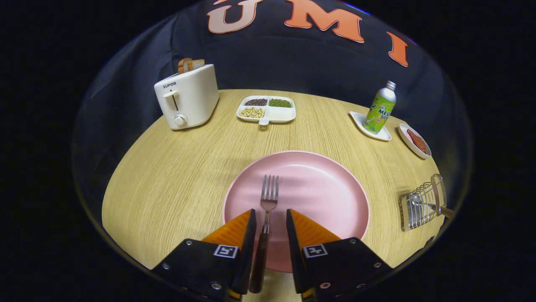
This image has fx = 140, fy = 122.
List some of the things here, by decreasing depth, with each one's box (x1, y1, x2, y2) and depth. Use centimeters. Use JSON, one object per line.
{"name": "white divided tray", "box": [236, 96, 296, 125], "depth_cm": 33.8}
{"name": "white dish", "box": [350, 111, 392, 141], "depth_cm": 32.6}
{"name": "white toaster", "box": [154, 64, 219, 130], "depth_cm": 24.0}
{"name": "pink plate", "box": [223, 151, 369, 273], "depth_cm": 20.5}

